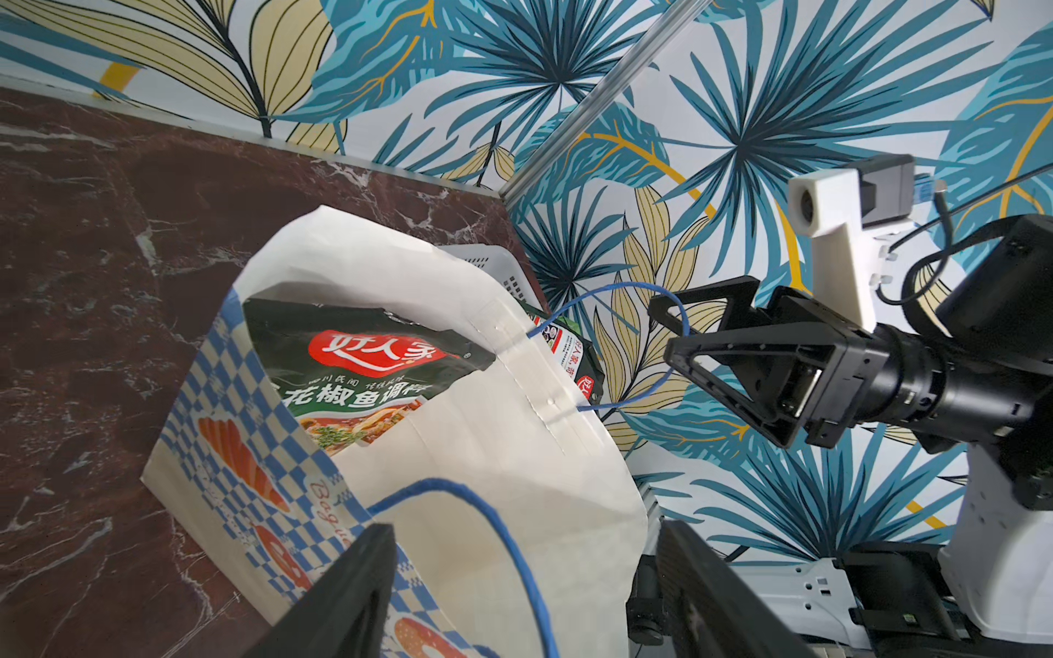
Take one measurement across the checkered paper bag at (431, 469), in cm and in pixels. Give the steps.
Actual size ~ 32.0 cm
Edge pixels: (193, 363), (636, 561)
Size in pixels = sqrt((636 - 193)**2 + (561 - 363)**2) = 485 px
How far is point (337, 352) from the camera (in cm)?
23.2
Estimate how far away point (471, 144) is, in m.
0.755
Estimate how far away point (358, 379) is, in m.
0.262
